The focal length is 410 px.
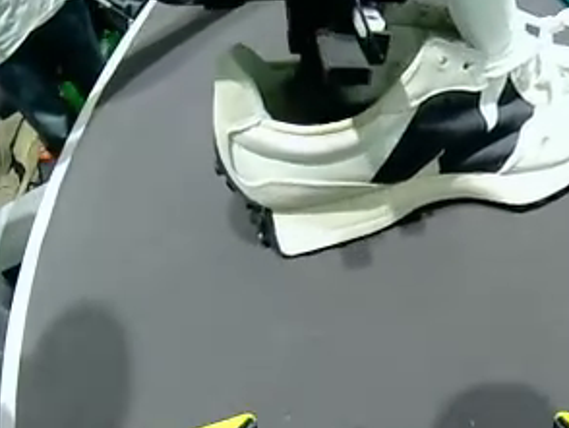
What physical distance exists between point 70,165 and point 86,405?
0.289m

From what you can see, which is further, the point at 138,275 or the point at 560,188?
the point at 138,275

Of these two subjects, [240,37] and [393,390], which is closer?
[393,390]

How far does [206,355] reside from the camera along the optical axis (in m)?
0.242

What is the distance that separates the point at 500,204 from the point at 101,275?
30.5 centimetres

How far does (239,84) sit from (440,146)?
11.2 centimetres

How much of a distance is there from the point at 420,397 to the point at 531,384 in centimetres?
6.0

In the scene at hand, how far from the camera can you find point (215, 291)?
26.6 centimetres

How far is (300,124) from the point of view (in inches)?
8.73

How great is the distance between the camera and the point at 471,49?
0.602ft

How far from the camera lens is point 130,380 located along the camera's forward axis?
0.816ft

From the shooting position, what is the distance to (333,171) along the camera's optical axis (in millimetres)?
217

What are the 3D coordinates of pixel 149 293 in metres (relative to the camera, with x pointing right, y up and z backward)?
(-0.100, -0.053, -0.284)

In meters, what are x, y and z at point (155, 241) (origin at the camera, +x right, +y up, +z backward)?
(-0.102, -0.018, -0.313)

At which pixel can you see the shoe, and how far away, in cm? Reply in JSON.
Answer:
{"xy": [417, 142], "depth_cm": 20.5}

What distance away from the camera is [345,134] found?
202 mm

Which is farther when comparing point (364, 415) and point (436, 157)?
point (436, 157)

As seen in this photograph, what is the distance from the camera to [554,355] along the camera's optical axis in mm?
174
